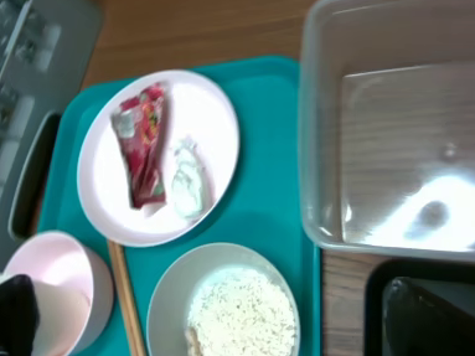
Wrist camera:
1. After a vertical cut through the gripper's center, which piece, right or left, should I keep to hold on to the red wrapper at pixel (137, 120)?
left
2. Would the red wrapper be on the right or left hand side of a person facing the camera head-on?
right
